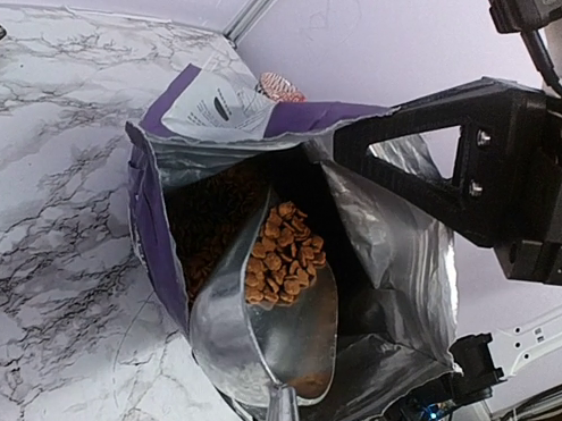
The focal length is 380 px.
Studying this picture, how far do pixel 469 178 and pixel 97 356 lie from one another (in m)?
0.29

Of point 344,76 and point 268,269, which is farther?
point 344,76

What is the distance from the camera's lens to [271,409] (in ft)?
0.30

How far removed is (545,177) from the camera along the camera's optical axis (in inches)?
4.48

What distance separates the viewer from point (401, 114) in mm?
145

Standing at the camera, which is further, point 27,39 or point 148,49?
point 148,49

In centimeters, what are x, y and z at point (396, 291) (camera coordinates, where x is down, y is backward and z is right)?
(3.9, -18.1, 5.7)

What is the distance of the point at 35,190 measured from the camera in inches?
12.10

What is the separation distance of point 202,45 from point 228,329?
671 millimetres

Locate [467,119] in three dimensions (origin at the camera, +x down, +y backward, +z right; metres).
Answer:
(-0.035, -0.131, 0.070)

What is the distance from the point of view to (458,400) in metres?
0.42

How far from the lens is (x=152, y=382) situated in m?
0.28

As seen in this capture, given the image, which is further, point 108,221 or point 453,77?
point 453,77

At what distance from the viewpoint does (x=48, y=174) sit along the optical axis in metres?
0.33

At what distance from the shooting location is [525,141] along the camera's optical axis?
12.2 cm

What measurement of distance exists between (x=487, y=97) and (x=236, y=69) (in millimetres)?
641

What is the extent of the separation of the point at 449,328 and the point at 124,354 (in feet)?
0.82

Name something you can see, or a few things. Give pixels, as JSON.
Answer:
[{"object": "shiny metal scoop", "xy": [250, 339]}]
